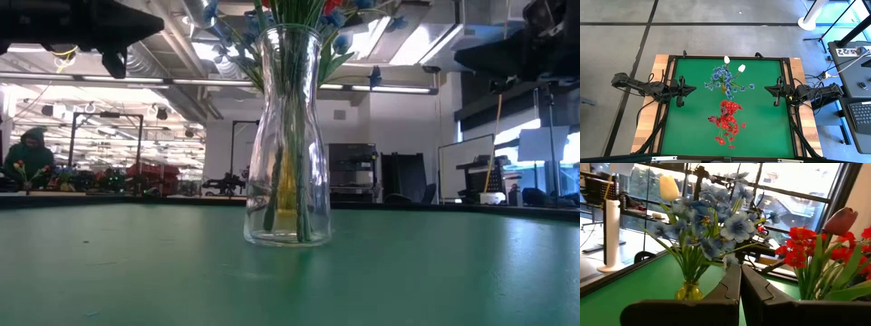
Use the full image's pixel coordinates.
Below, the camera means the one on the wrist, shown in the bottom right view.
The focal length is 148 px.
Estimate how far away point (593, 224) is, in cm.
341.8
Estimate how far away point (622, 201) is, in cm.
209.8
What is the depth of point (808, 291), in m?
0.277
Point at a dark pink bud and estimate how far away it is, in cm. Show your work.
Location: (840, 220)
Edge pixels: (833, 214), (849, 229)
Span in pixels = √((849 - 833)² + (229 - 214)²) = 22 px
Physical span ≈ 3.4 cm
Distance from the camera = focal length × physical span / span in pixels = 148 × 3.4 / 22 = 22.9 cm
